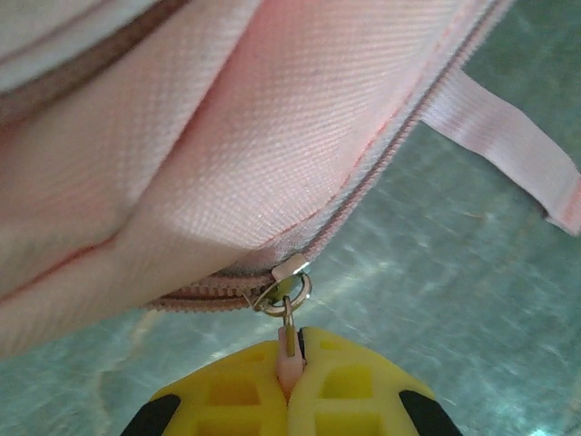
[request] Camera-to-pixel 536,293 range in inches? Format: JSON
[reply] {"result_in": 7.0}
[request] Roughly how far is pixel 167,221 from pixel 536,293 in the actual scene in inches? Format: JSON
[reply] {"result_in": 7.2}
[request] From where this photo was taken, how far away is pixel 167,221 in inches? Format: JSON
[reply] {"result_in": 3.2}
